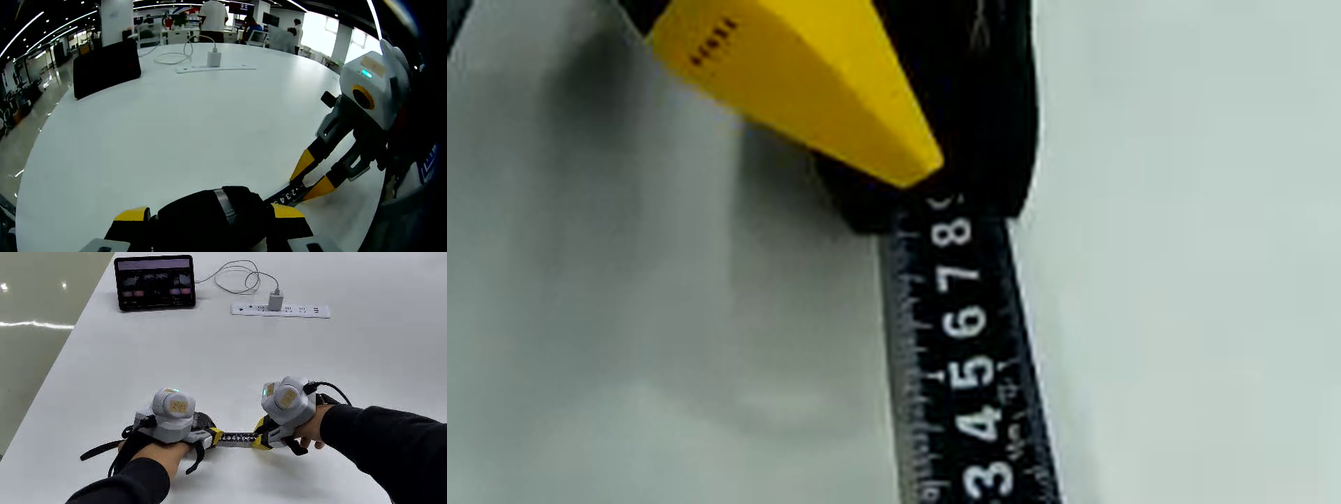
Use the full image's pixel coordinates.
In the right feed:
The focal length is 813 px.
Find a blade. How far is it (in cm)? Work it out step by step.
Pixel: (968, 391)
Opposite edges: (906, 454), (1044, 425)
Apparent size = sqrt((1044 - 906)^2 + (454 - 425)^2) = 141 px
Physical size ≈ 2.3 cm
Depth = focal length * physical size / apparent size = 813 * 2.3 / 141 = 13.3 cm
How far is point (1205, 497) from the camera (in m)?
0.131
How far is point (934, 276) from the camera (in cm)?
14.6
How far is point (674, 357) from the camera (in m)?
0.155
